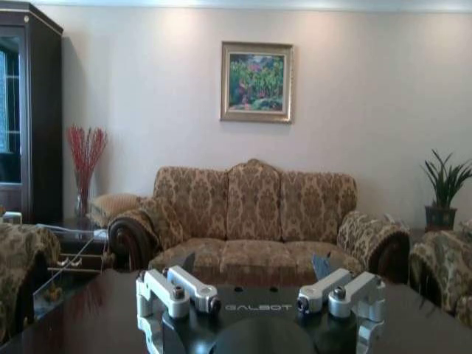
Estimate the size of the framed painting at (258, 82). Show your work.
Physical size ≈ 79.4 cm
Edge pixels: (221, 81), (292, 83)
Apparent size = √((292 - 221)² + (83 - 81)²) = 71 px
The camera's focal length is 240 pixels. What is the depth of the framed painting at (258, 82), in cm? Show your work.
Distance from the camera = focal length · physical size / apparent size = 240 · 79.4 / 71 = 268.4 cm
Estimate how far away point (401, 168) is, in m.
2.693
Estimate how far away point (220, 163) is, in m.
2.741
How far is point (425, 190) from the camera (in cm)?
269.0
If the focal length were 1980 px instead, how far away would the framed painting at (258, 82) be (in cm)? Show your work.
Distance from the camera = focal length · physical size / apparent size = 1980 · 79.4 / 71 = 2214.3 cm
